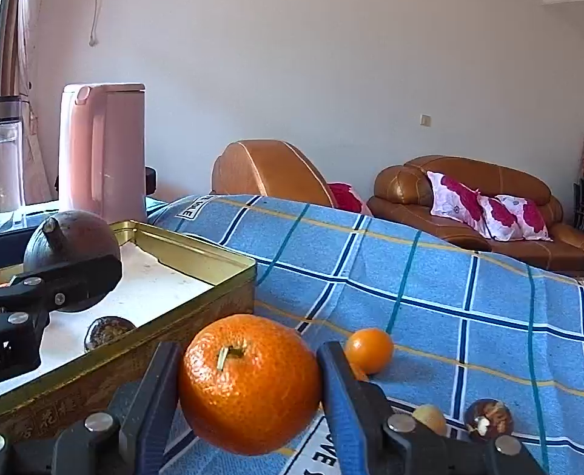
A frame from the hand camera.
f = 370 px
* **viewer distance to the mandarin at (x=250, y=383):** 3.7 inches
* **distance between the mandarin at (x=250, y=383) and point (x=79, y=128):** 15.5 inches
* **farther of point (x=389, y=317) and point (x=197, y=153):** point (x=197, y=153)
* **point (x=389, y=317)–point (x=197, y=153) distance:** 92.5 inches
* **depth of point (x=89, y=395):** 7.3 inches
* **camera-to-point (x=422, y=0) distance:** 97.2 inches
* **point (x=89, y=395) to point (x=312, y=341) dist:** 7.6 inches
* **nearer item, point (x=312, y=341) vs point (x=503, y=180):** point (x=312, y=341)
